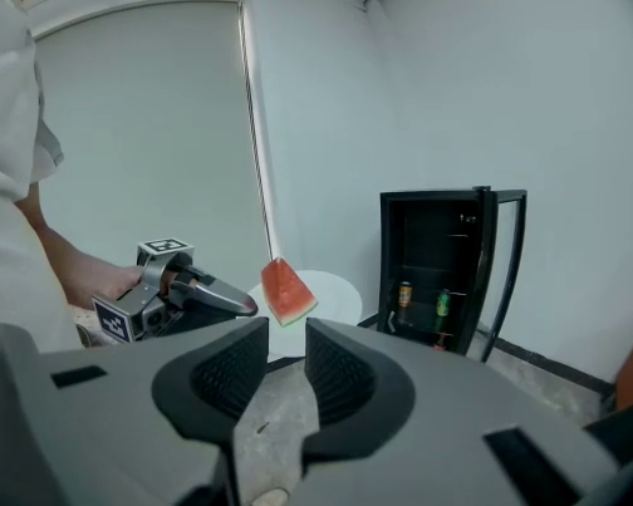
- At what distance from the camera does pixel (x=151, y=246) appear, in centimetres? Number only.
= 21.4
- Which is closer to where the photo was taken from, pixel (x=176, y=284) or pixel (x=140, y=335)?
= pixel (x=140, y=335)
- The watermelon seen at (x=286, y=290) is how far from the camera, in centimetres? Number only.
= 22.3
- does pixel (x=135, y=338) sit further than 10 cm away from the lens
Return a boolean.
= True
- Check whether the distance from the camera to pixel (x=432, y=207) exceeds 150 cm. Return a boolean.
= False
